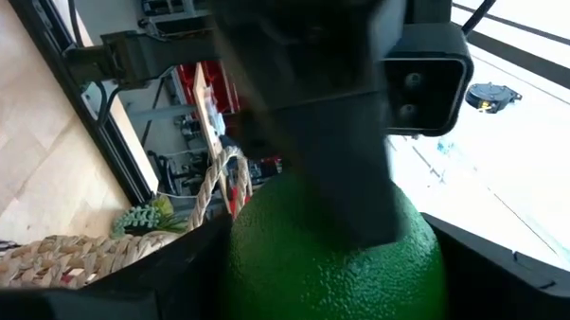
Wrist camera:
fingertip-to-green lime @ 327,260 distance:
0.037 metres
